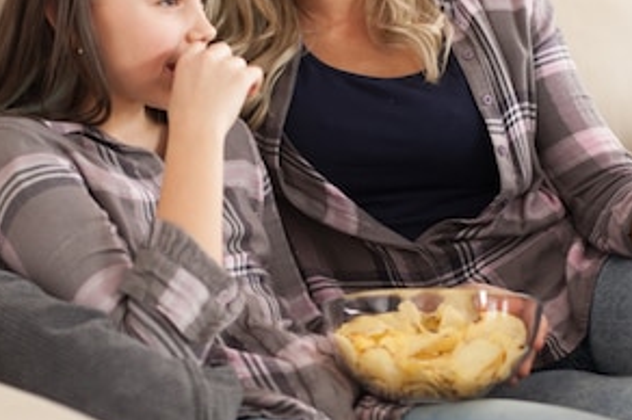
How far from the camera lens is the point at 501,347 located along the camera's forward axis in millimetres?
1801

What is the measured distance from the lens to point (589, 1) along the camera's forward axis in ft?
8.26

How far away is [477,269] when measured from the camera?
218 cm

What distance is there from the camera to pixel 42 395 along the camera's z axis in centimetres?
167

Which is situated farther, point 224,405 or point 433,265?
point 433,265

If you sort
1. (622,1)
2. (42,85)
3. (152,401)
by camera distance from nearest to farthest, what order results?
1. (152,401)
2. (42,85)
3. (622,1)

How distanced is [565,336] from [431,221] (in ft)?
0.67

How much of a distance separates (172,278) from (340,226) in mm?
460

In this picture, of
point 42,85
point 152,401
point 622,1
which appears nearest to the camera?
point 152,401

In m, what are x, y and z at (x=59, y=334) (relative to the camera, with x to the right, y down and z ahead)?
(-0.21, 0.10, 1.66)

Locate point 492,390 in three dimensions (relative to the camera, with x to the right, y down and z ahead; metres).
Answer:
(0.18, 0.18, 1.99)

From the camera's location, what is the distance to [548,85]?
7.33 feet

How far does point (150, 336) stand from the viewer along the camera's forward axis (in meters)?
1.70

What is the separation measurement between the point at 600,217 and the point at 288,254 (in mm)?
340

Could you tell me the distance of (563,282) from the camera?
2.18 m

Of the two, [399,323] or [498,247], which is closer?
[399,323]

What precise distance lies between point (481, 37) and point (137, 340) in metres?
0.72

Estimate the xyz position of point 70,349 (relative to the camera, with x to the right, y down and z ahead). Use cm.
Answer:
(-20, 12, 165)

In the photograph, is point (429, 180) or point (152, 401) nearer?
point (152, 401)

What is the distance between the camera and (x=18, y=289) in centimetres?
175

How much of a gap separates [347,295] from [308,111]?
9.4 inches

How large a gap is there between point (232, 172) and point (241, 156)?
2cm

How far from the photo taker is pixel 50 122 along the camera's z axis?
1912 millimetres
